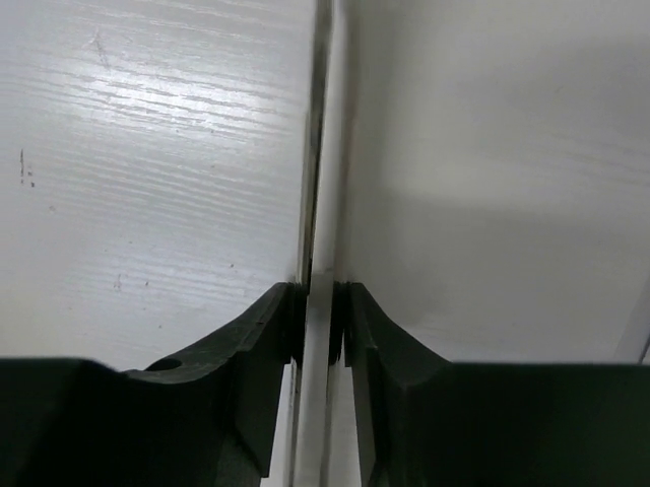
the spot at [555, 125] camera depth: 126 mm
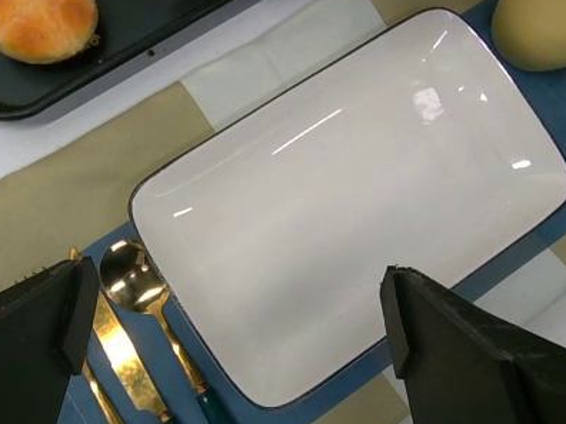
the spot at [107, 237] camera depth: 335 mm
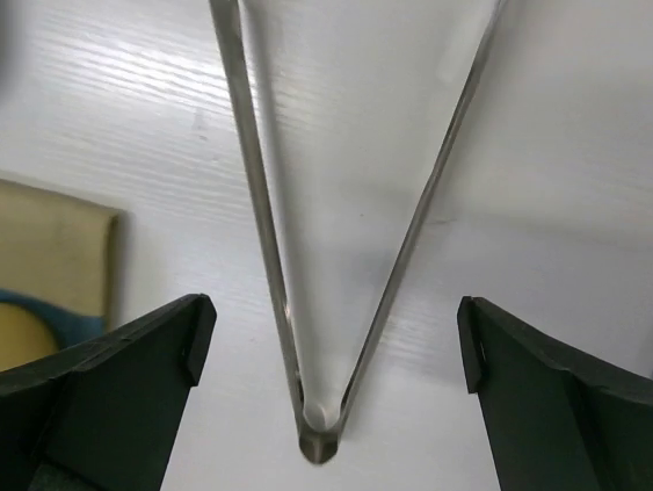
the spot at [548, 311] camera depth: 207 mm
